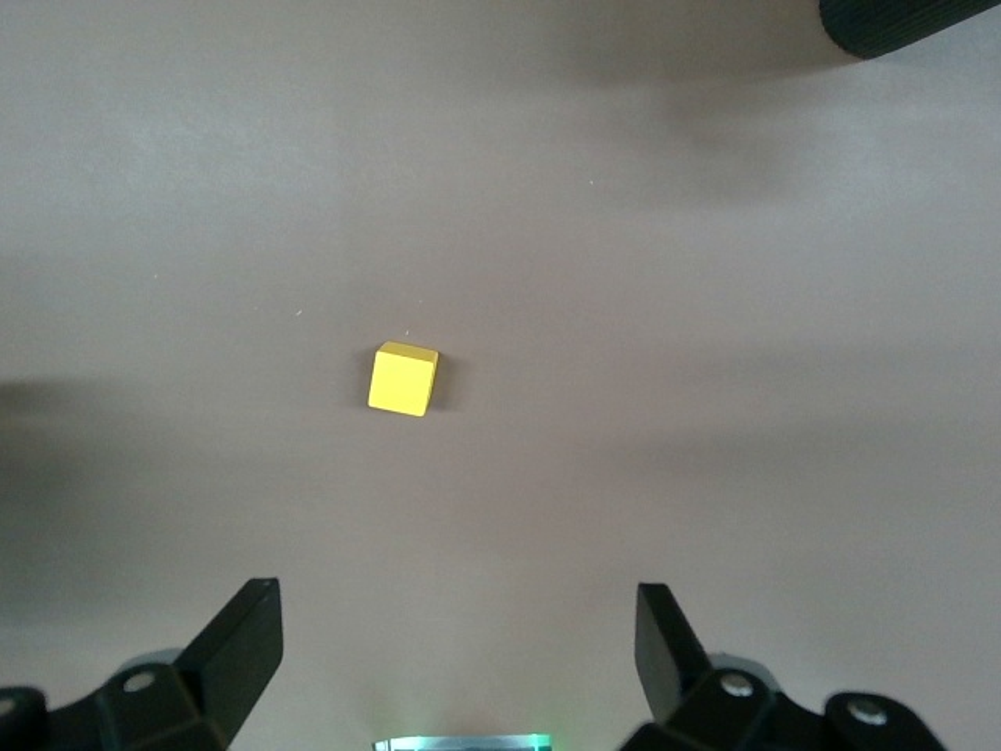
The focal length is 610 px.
Question: Judging by the image, how wide do you think the block is?
A: 10.6 cm
B: 5.4 cm
C: 2.8 cm
Answer: B

Question: What depth does the camera see the block at?
A: 51.6 cm
B: 108.5 cm
Answer: A

